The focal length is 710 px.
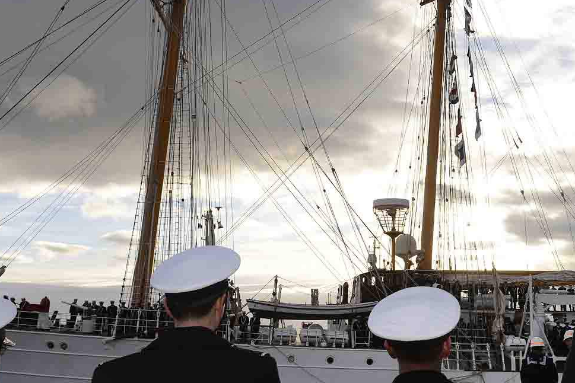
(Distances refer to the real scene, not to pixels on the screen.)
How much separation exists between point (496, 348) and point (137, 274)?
12.9 m

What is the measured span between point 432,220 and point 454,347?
8.07 m

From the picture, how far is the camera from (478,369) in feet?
72.6

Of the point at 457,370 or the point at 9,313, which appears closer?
the point at 9,313

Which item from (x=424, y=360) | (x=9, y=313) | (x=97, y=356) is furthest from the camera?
(x=97, y=356)

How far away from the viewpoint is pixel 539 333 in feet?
63.1

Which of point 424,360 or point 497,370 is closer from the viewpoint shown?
point 424,360

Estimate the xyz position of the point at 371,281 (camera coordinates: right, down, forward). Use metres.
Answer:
(3.43, 3.66, 28.47)

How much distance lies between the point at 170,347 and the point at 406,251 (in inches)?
1105

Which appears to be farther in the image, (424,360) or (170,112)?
(170,112)

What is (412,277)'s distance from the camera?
27.7 m

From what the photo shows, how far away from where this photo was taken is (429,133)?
31002 mm

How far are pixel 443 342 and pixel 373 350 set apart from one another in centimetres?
1883

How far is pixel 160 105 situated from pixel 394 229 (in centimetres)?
1193

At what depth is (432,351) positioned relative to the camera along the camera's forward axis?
306cm

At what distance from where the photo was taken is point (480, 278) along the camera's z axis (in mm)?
29912

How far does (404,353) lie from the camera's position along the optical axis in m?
3.08

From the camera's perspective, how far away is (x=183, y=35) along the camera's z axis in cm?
2909

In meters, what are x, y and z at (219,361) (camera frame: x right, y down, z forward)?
(-0.30, 0.77, 3.30)

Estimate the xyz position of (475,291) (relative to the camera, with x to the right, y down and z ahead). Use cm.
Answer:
(767, 414, 2828)

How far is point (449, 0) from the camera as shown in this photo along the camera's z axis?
108 ft

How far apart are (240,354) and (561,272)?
30.0 m

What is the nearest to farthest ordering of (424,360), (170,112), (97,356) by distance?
(424,360) < (97,356) < (170,112)
